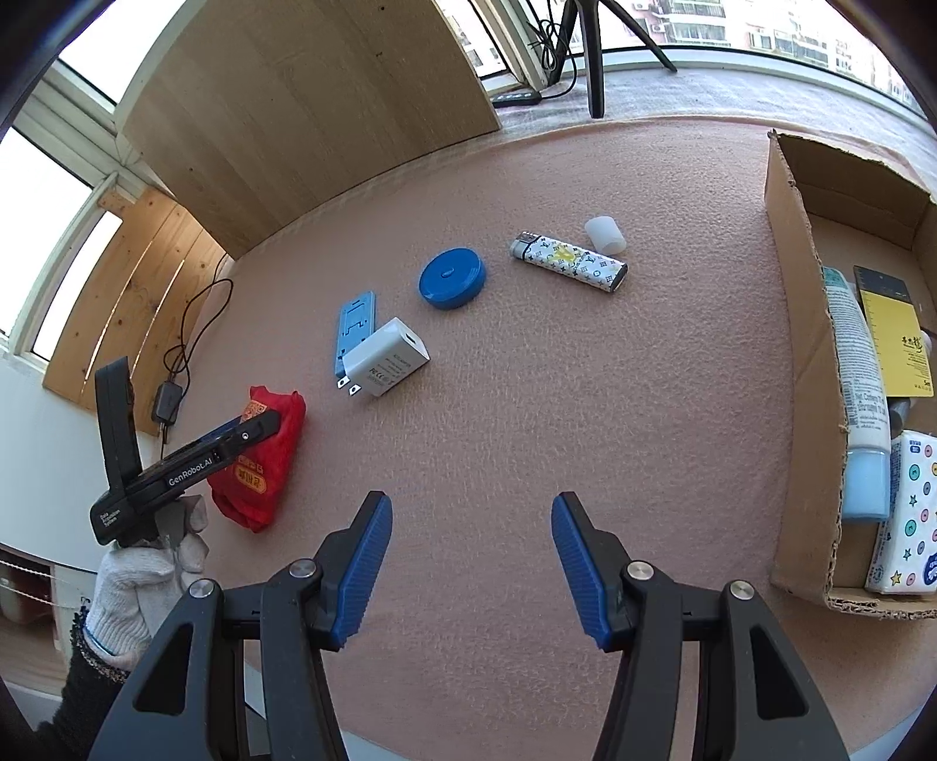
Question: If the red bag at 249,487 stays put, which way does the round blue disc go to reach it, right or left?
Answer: left

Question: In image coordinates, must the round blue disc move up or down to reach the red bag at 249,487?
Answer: down

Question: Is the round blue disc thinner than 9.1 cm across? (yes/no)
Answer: yes

